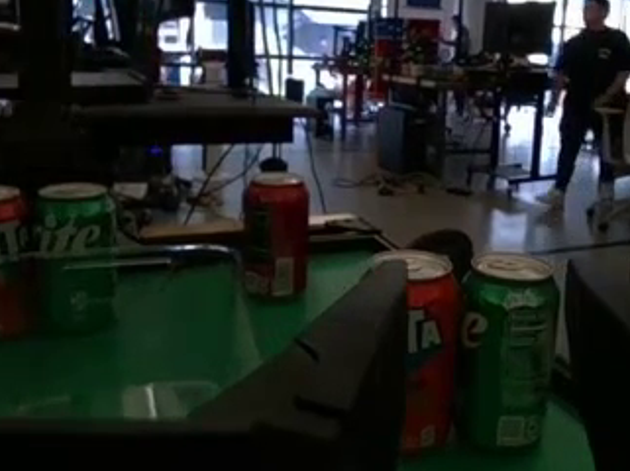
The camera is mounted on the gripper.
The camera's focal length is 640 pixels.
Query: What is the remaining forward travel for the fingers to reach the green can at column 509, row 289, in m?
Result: 0.253 metres
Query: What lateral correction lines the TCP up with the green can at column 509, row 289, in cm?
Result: right by 5.1 centimetres
